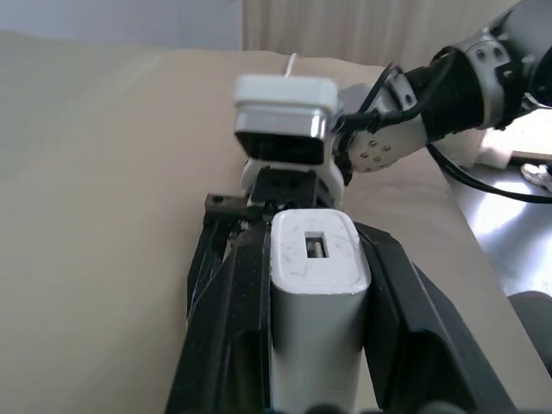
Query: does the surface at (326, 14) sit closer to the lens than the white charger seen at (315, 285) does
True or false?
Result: False.
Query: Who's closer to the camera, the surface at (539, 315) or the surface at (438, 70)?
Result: The surface at (438, 70) is the nearer one.
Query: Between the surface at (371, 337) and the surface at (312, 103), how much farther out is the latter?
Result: The gap is 6.7 cm.
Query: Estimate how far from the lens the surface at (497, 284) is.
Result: Around 22.7 cm.
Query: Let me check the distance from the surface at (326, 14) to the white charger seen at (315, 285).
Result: Around 144.7 cm, point to point.
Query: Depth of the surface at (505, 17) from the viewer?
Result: 23.0 cm.
